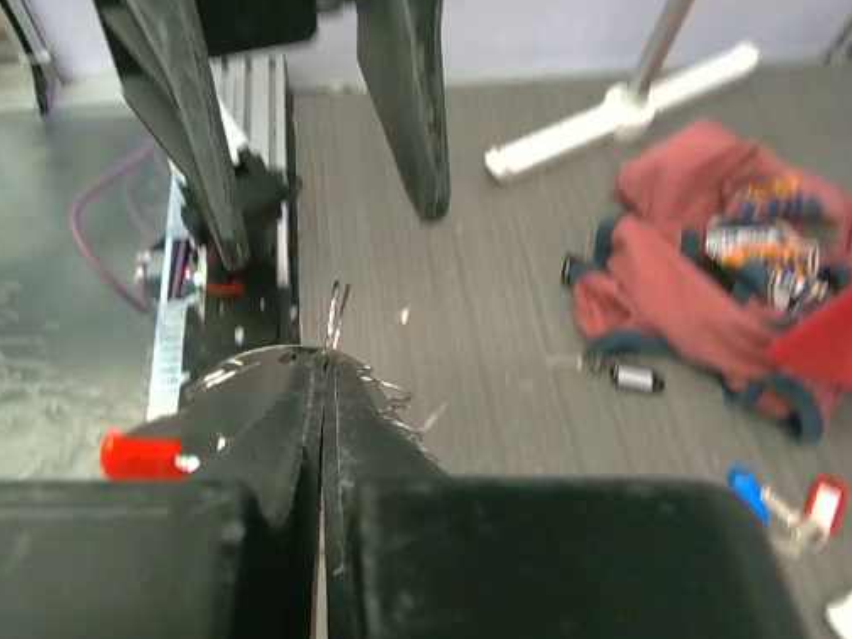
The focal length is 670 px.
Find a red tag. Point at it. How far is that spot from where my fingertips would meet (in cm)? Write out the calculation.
Where the fingertips would meet: pixel (324, 371), depth ~ 14.9 cm
Red tag: pixel (825, 504), depth ~ 51.7 cm
Forward = object depth - fingertip depth = 51.7 - 14.9 = 36.8 cm
Right of the fingertips ~ 38.9 cm
Down from the fingertips ~ 15.0 cm
Total distance = sqrt(forward**2 + right**2 + down**2) = sqrt(36.8**2 + 38.9**2 + 15.0**2) = 55.6 cm
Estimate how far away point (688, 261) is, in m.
0.602
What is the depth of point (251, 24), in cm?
19.0
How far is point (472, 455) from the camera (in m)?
0.559
